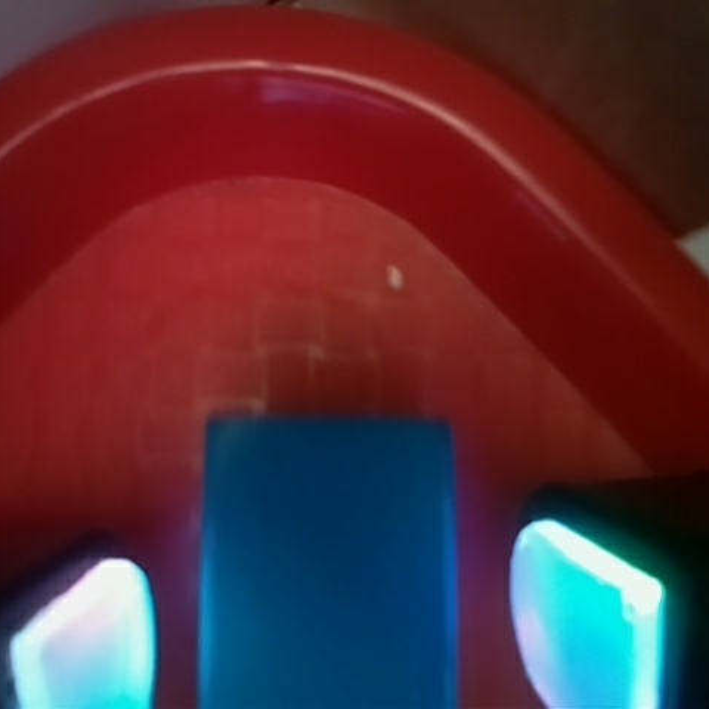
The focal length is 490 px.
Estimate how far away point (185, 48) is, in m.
0.06
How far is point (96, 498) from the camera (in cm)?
6.8
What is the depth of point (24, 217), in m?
0.06
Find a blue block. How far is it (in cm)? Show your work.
Pixel: (330, 564)
Opposite edges: (203, 563), (455, 563)
Size in the image = 455 − 203 = 252 px
True size ≈ 2.7 cm
Depth = focal length × true size ÷ size in the image = 490 × 2.7 ÷ 252 = 5.2 cm
